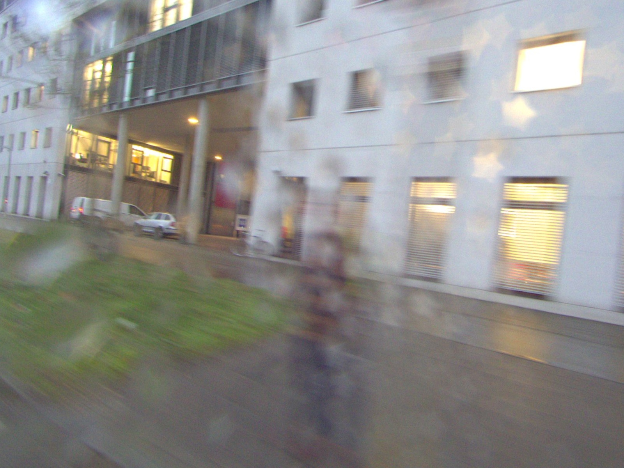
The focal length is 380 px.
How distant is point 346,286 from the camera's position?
2.51 m

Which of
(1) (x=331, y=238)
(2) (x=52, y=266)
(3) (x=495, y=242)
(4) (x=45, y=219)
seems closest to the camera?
(1) (x=331, y=238)

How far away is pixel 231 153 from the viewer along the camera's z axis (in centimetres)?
3297

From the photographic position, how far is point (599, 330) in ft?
24.3

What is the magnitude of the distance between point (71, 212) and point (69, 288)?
1092 inches

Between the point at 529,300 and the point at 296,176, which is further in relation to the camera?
the point at 296,176

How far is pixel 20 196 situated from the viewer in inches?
1277

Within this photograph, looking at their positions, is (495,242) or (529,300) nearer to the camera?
(529,300)

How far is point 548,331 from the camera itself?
270 inches

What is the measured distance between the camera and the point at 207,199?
129ft

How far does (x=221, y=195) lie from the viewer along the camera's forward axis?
40.5 meters

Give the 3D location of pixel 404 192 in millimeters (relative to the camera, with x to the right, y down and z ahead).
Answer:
(2818, -1224, 11563)

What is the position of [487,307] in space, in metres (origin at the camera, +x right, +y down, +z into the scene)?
(4.13, 1.67, 8.75)

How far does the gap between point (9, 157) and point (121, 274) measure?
3527cm

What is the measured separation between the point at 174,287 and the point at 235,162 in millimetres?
36170

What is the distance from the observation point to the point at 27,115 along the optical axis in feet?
108

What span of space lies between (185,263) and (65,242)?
5225 mm

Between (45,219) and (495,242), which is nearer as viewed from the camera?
(495,242)

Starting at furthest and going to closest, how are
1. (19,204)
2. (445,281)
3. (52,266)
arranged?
(19,204)
(445,281)
(52,266)

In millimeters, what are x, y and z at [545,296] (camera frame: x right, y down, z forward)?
(5817, 1497, 9188)

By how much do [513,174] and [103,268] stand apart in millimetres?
10046

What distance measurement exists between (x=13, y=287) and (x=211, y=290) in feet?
9.75

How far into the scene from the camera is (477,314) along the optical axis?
7.90 metres
